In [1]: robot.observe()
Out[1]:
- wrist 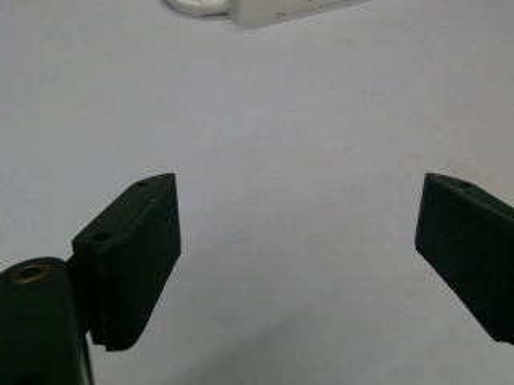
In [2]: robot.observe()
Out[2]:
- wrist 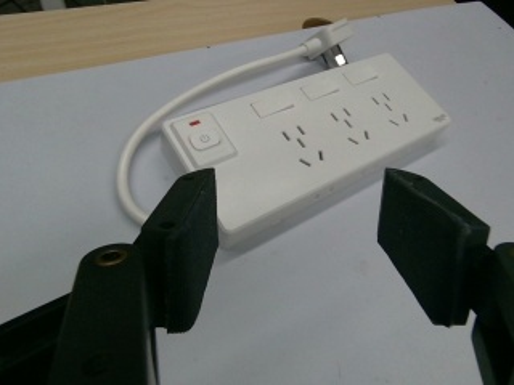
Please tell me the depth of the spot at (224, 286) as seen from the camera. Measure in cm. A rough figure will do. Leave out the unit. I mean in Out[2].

20

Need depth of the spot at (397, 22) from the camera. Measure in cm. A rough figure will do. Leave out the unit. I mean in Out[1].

31

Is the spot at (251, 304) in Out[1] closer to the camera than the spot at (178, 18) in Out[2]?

Yep.

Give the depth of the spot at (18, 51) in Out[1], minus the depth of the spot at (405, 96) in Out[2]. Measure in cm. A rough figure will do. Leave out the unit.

-4

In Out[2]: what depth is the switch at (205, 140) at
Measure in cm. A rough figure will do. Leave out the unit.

22

